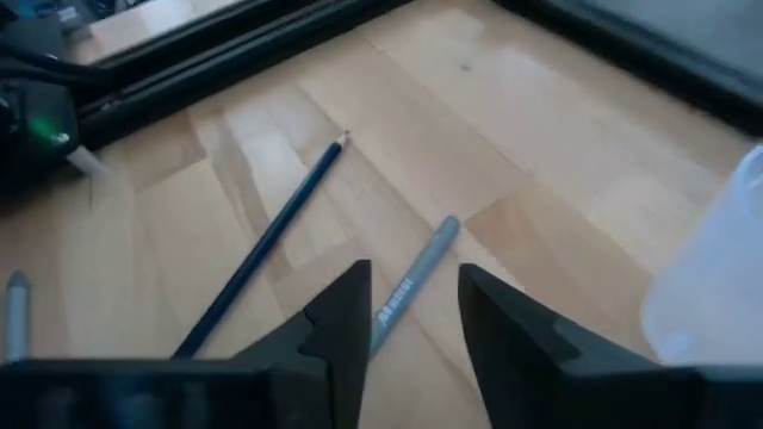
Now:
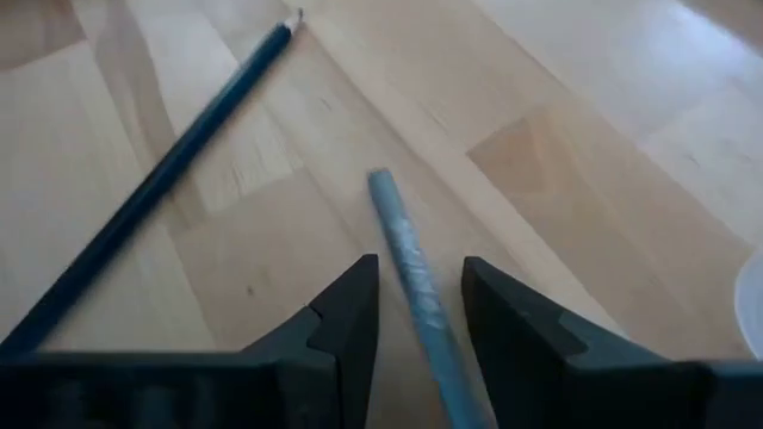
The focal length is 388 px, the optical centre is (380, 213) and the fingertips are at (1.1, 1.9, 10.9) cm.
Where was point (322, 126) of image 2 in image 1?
[365, 208]
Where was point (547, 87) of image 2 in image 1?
[516, 178]
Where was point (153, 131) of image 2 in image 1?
[254, 217]
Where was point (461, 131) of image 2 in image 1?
[459, 209]
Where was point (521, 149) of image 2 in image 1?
[499, 220]
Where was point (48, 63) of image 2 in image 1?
[185, 175]
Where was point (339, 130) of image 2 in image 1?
[376, 210]
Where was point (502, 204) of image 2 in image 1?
[489, 258]
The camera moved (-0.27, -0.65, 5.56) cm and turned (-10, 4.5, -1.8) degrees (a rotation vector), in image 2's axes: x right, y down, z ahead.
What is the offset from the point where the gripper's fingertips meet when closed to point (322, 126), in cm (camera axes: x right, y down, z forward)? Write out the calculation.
Same point in image 1: (365, 208)
Lens distortion: small
With the camera's turn undone = (365, 208) rotated by (10, -4.5, 1.8) degrees = (335, 138)
Parallax in x = 335 - 322 = 13 px
Pixels from centre = 335 - 380 = -45 px
Depth = (focal length · move right - pixels from centre · move ahead) / parallax = (388 · (-0.27) - (-45) · 5.56) / 13 = (-104.76 - (-250.2)) / 13 = 145.44 / 13 = 11.2 cm
Right of the camera = (x - centre x) · depth / focal length = (322 - 380) · 11.2 / 388 = -1.7 cm
Down from the camera = (y - centre y) · depth / focal length = (126 - 213) · 11.2 / 388 = -2.5 cm
Offset = (right, down, depth) - fingertips = (-1.7, -2.5, 11.2) - (1.1, 1.9, 10.9) = (-2.8, -4.4, 0.3) cm
Between the fingers? no
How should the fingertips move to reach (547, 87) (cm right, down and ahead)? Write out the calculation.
Same point in image 1: (516, 178)
Lens distortion: small
With the camera's turn undone = (516, 178) rotated by (10, -4.5, 1.8) degrees = (488, 114)
Parallax in x = 488 - 547 = -59 px
Pixels from centre = 488 - 380 = 108 px
Depth = (focal length · move right - pixels from centre · move ahead) / parallax = (388 · (-0.27) - 108 · 5.56) / (-59) = (-104.76 - 600.48) / (-59) = -705.24 / (-59) = 12.0 cm
Right of the camera = (x - centre x) · depth / focal length = (547 - 380) · 12.0 / 388 = 5.2 cm
Down from the camera = (y - centre y) · depth / focal length = (87 - 213) · 12.0 / 388 = -3.9 cm
Offset = (right, down, depth) - fingertips = (5.2, -3.9, 12.0) - (1.1, 1.9, 10.9) = (4.1, -5.8, 1.1) cm
Between the fingers? no
